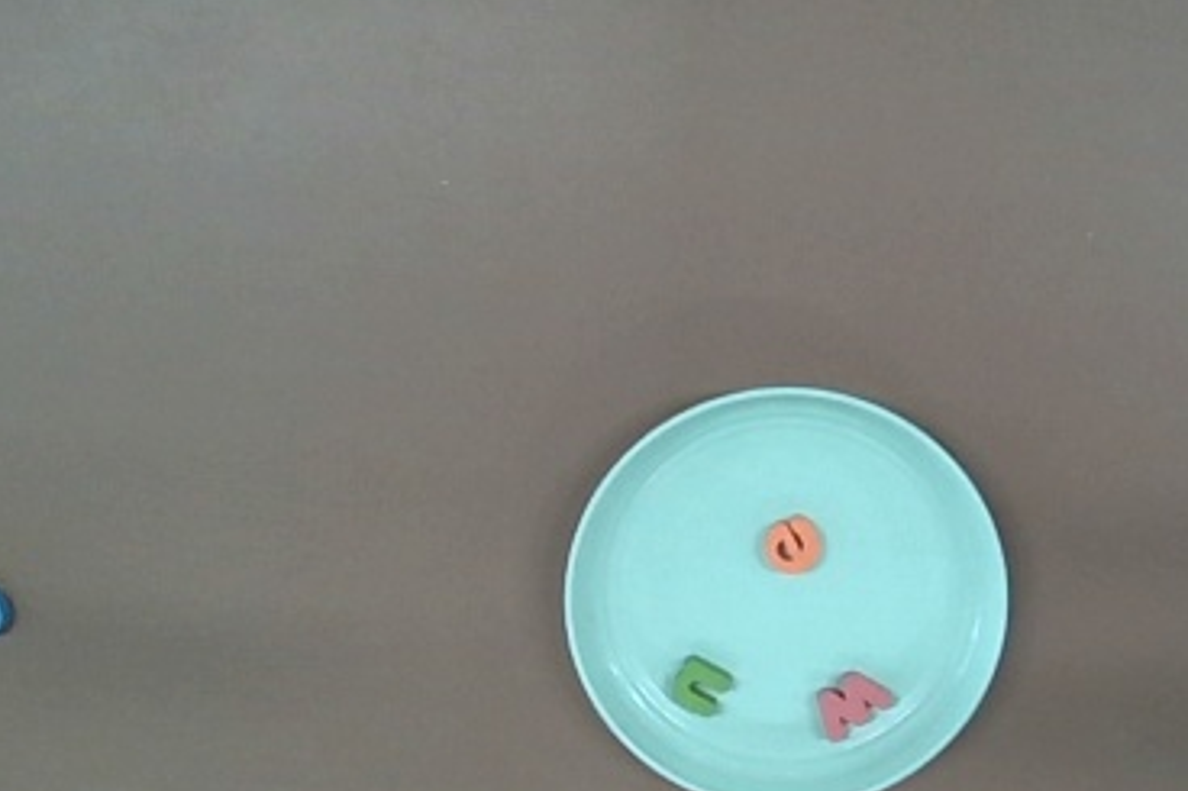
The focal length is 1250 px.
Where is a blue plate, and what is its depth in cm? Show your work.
Pixel: (673, 573)
Opposite edges: (566, 598), (1005, 598)
Apparent size = 1005 - 566 = 439 px
True size ~ 19.8 cm
Distance = focal length * true size / apparent size = 1250 * 19.8 / 439 = 56.4 cm
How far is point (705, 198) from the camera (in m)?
0.547
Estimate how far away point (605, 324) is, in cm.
56.1
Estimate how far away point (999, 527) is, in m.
0.576
